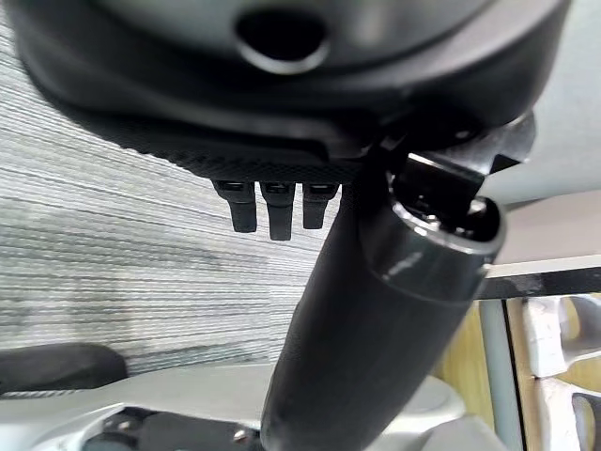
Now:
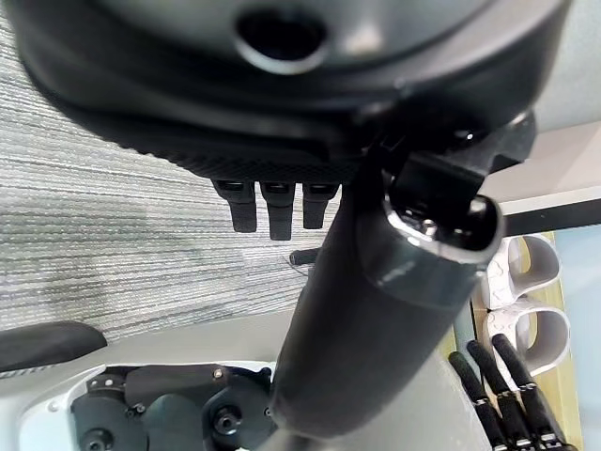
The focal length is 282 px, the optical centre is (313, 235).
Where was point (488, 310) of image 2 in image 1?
[536, 378]
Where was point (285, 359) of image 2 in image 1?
on the gripper
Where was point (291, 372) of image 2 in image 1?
on the gripper
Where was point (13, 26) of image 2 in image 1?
on the gripper
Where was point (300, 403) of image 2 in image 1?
on the gripper
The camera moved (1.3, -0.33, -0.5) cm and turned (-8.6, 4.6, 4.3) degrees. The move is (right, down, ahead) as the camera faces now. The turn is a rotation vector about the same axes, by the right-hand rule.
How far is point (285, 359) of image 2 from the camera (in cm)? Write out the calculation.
Same point in image 1: it moves with the camera, so can't triangulate
Estimated depth ~ 9.2 cm
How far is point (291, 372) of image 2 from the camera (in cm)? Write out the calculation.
Same point in image 1: it moves with the camera, so can't triangulate
Estimated depth ~ 8.9 cm
